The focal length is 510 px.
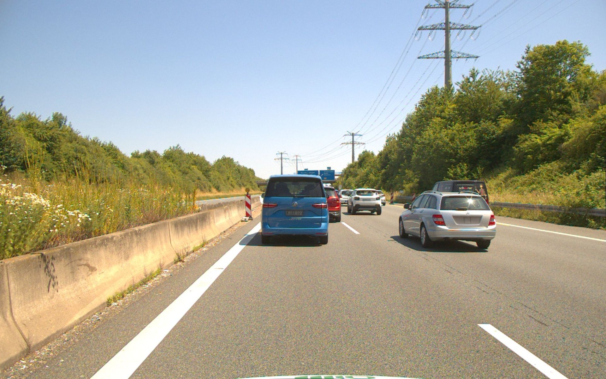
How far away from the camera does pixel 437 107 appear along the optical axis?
7335 centimetres

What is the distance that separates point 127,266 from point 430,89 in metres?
75.1

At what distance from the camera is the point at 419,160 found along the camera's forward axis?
210ft

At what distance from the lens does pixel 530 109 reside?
1784 inches

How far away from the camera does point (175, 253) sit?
1047 cm

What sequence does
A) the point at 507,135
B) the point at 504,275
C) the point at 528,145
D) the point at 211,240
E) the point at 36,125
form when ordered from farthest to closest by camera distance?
1. the point at 36,125
2. the point at 507,135
3. the point at 528,145
4. the point at 211,240
5. the point at 504,275

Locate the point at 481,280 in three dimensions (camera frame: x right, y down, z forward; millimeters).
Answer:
(2930, 1510, 8588)

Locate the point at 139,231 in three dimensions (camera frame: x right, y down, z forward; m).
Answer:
(-2.80, 0.72, 8.47)

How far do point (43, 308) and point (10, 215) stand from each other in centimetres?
97

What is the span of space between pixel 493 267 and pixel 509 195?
23.4 metres

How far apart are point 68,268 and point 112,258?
54.3 inches

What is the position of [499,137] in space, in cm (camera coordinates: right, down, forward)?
(1879, -456, 4997)

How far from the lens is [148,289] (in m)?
7.71

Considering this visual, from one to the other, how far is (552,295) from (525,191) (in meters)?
24.6

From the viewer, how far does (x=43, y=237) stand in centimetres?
520

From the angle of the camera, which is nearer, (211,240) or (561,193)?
(211,240)

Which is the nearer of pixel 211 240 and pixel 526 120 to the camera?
pixel 211 240

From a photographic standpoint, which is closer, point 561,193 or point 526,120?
point 561,193

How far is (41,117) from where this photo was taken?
61.0 meters

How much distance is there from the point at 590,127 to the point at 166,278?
32526 millimetres

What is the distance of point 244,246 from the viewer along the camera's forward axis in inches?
530

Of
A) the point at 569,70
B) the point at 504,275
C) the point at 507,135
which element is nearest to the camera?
the point at 504,275

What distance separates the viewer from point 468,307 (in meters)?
6.67
